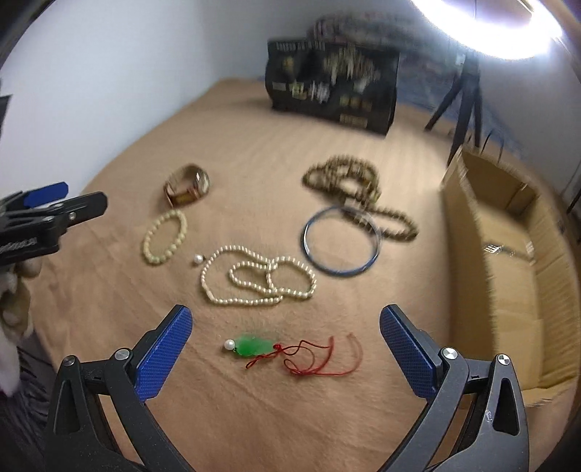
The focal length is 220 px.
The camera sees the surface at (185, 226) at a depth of 8.7 inches.
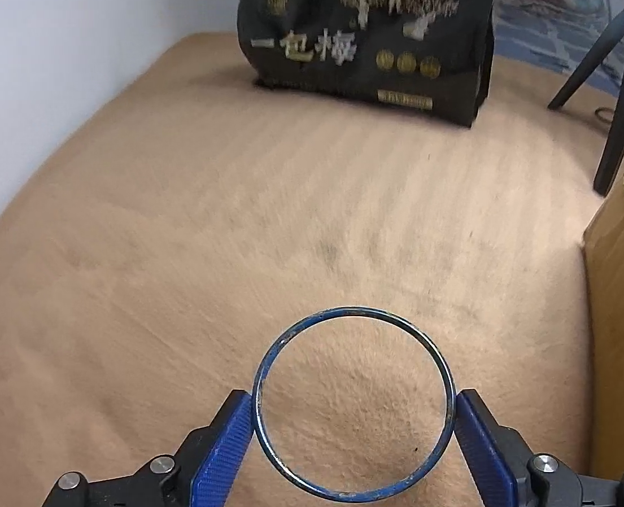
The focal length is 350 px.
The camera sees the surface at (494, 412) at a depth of 4.8 inches.
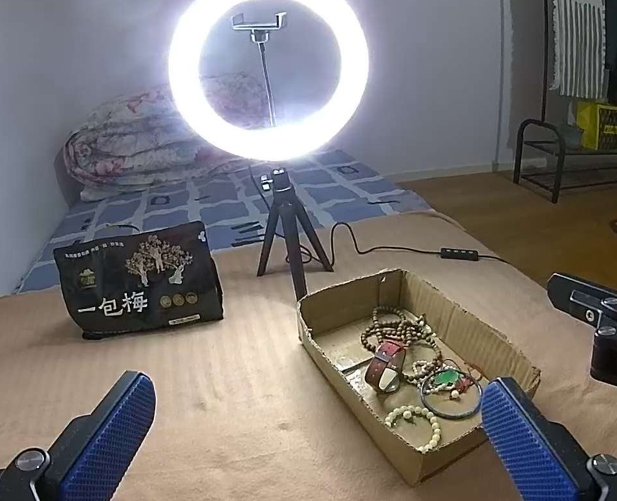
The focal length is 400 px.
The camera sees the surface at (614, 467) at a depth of 2.4 inches.
